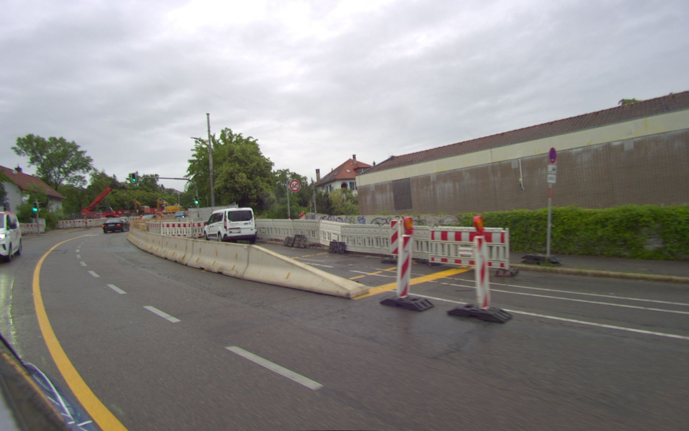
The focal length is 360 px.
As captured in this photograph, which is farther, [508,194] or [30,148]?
[30,148]

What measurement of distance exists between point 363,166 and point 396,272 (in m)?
59.1

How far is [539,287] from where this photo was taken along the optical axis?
10831mm

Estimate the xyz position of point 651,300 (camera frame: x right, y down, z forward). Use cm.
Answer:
(800, 214, 918)

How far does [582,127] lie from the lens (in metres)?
18.9

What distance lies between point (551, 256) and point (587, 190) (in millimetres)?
11440

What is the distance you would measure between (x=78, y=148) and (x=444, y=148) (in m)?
76.5

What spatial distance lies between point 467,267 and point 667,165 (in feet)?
42.9

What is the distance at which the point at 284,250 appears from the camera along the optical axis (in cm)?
1570

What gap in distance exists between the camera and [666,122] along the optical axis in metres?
15.7

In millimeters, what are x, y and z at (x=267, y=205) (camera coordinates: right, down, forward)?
(-6700, -776, 33654)

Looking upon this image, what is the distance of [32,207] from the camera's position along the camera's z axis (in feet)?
135

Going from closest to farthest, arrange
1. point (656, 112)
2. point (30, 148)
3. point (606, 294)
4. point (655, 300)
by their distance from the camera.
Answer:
point (655, 300)
point (606, 294)
point (656, 112)
point (30, 148)

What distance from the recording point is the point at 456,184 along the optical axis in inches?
878

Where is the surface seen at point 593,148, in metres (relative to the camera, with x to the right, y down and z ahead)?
(12.44, -3.11, 17.55)

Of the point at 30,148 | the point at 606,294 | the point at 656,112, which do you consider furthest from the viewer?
the point at 30,148

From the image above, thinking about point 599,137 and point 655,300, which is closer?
point 655,300

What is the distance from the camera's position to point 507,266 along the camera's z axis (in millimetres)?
8589

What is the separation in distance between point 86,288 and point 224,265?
3.08m

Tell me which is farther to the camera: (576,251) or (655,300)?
(576,251)

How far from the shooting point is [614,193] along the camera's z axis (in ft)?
55.9

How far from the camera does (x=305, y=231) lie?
15926 millimetres

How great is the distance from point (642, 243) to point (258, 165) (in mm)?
28441
